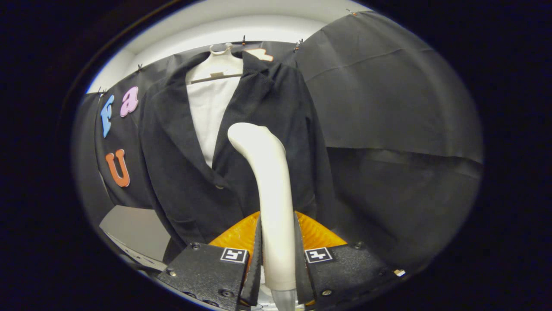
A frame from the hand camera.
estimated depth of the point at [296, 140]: 23 centimetres
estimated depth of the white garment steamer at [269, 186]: 12 centimetres
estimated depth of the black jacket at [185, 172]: 19 centimetres
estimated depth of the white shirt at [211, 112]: 18 centimetres
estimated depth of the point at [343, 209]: 59 centimetres
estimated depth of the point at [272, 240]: 9 centimetres
